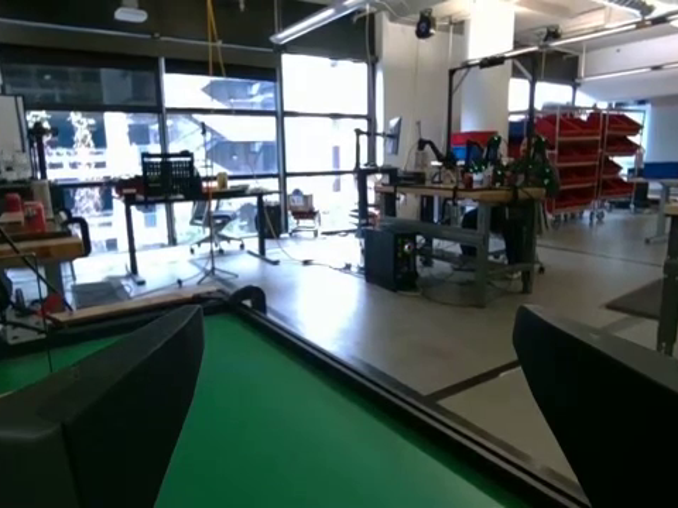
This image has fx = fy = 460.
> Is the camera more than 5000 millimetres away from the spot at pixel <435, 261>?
No.
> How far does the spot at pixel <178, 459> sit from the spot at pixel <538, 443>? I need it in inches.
I get 63.2 inches.
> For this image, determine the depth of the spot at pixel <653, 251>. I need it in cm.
The camera is 434.3 centimetres from the spot at pixel <653, 251>.
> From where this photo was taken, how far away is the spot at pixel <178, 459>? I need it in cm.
Around 39.8 centimetres.
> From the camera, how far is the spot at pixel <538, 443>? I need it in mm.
Somewhere near 1655 millimetres.
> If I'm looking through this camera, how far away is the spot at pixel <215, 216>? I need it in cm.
Looks like 462.6 centimetres.
